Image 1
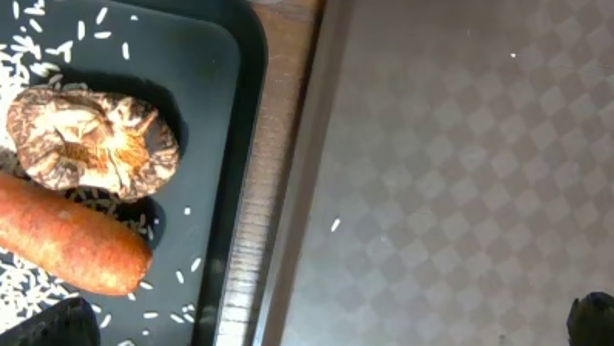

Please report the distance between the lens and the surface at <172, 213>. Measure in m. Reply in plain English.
The camera is separated from the surface at <172, 213> by 0.229m.

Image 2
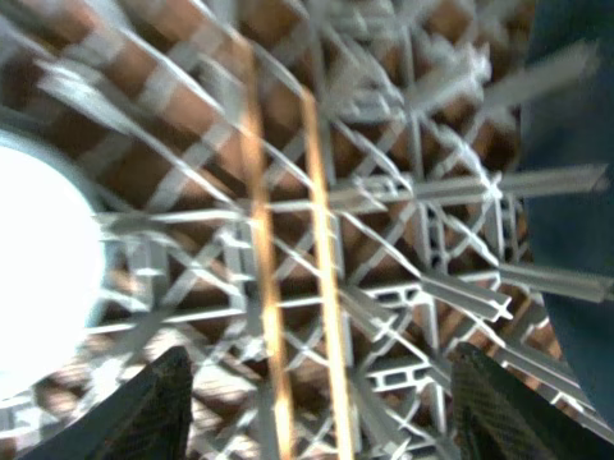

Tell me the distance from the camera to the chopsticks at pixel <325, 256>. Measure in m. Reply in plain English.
The chopsticks at pixel <325, 256> appear at a camera distance of 0.242m.

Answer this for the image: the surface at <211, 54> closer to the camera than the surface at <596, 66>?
no

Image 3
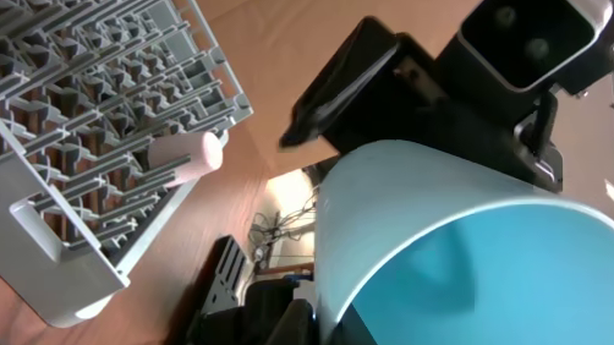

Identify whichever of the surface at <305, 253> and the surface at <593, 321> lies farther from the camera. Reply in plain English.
In terms of distance to the camera, between the surface at <305, 253> and the surface at <593, 321> the larger belongs to the surface at <305, 253>.

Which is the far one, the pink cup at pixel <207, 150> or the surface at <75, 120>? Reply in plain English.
Between the surface at <75, 120> and the pink cup at pixel <207, 150>, the one that lies farther from the camera is the pink cup at pixel <207, 150>.

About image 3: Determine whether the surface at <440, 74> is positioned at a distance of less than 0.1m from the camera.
no

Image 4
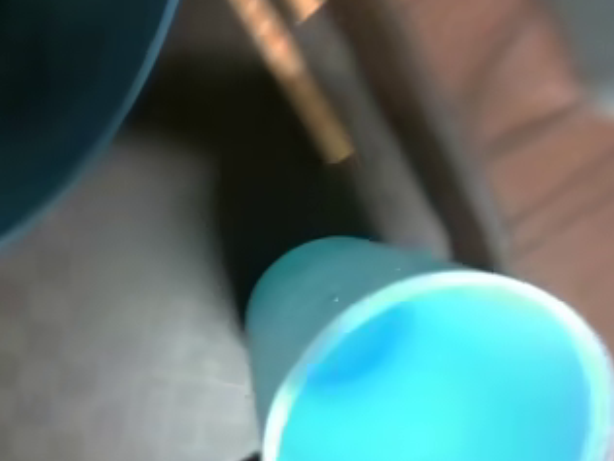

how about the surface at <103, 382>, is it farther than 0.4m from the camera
no

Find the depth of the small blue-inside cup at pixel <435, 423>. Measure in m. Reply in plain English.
In this image, the depth of the small blue-inside cup at pixel <435, 423> is roughly 0.189m.

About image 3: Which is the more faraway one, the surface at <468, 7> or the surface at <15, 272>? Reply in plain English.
Checking the surface at <468, 7> against the surface at <15, 272>, the farther from the camera turns out to be the surface at <468, 7>.

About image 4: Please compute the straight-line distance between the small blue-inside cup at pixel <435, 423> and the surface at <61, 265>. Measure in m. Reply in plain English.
The distance of the small blue-inside cup at pixel <435, 423> from the surface at <61, 265> is about 0.123m.

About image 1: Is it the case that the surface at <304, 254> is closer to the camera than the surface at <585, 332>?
no

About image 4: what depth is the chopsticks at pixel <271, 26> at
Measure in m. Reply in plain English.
From where the picture was taken, the chopsticks at pixel <271, 26> are about 0.189m away.

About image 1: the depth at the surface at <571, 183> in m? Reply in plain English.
The image puts the surface at <571, 183> at a depth of 0.250m.

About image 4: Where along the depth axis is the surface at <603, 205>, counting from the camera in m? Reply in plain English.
The z-distance from the camera to the surface at <603, 205> is 0.234m.

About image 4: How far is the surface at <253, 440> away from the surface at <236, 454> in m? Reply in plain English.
The segment joining the surface at <253, 440> and the surface at <236, 454> has a length of 0.008m.

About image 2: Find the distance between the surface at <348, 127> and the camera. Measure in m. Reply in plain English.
The distance from the camera to the surface at <348, 127> is 0.244m.

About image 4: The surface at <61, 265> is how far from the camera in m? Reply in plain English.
The distance from the camera to the surface at <61, 265> comes out to 0.188m.

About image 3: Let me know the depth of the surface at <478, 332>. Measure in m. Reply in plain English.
The range from the camera to the surface at <478, 332> is 0.121m.

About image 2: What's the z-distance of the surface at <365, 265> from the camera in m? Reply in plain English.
The camera sees the surface at <365, 265> at a depth of 0.251m.

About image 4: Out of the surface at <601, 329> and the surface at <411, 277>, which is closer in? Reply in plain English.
Measured from the camera, the closer of the surface at <601, 329> and the surface at <411, 277> is the surface at <411, 277>.

